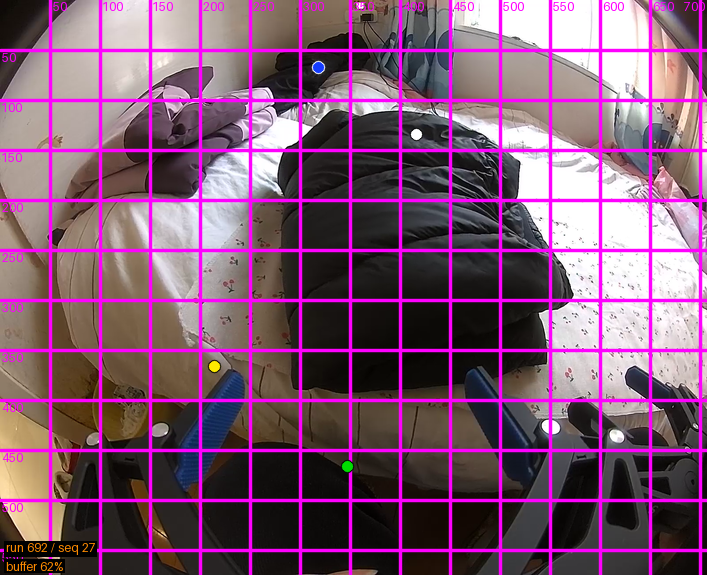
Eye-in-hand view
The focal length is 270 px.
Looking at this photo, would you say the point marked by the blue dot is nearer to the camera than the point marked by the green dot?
No
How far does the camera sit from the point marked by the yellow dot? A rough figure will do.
The depth is 24 centimetres.
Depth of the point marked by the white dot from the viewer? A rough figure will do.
Somewhere near 26 centimetres.
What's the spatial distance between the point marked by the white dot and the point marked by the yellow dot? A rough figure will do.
Around 33 centimetres, point to point.
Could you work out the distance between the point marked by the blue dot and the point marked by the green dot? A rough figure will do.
Looks like 104 centimetres.
